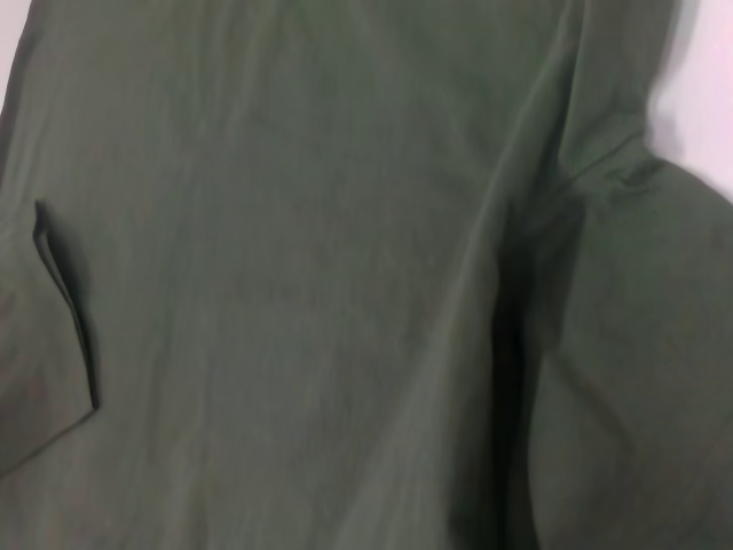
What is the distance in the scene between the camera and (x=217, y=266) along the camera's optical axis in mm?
346

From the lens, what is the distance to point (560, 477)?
0.712 ft

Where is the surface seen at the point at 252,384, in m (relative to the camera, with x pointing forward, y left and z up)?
(0.310, 0.054, -0.048)

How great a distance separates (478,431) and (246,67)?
241 millimetres

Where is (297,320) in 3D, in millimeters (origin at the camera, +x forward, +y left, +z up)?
(303, 33, -19)

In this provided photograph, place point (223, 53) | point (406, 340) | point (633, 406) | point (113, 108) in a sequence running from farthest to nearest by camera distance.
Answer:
1. point (113, 108)
2. point (223, 53)
3. point (406, 340)
4. point (633, 406)

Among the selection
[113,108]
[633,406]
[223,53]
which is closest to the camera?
[633,406]

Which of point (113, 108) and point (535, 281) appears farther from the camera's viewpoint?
point (113, 108)

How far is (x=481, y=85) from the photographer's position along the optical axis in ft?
0.90

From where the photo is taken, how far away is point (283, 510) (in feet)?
0.92

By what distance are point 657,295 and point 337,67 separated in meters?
0.19

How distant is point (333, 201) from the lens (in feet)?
1.01

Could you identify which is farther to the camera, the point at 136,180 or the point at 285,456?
the point at 136,180

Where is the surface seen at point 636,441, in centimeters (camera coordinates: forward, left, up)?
(20.7, -7.8, -4.9)

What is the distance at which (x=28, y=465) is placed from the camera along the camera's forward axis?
40.3 cm

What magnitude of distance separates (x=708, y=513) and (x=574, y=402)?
1.87 inches

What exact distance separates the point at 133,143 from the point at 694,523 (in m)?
0.36

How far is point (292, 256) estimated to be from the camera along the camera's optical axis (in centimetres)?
31.5

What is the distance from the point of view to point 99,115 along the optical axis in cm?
46.0

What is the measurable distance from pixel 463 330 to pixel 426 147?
0.08 metres

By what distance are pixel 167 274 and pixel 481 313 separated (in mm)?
195

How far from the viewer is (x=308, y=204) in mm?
318
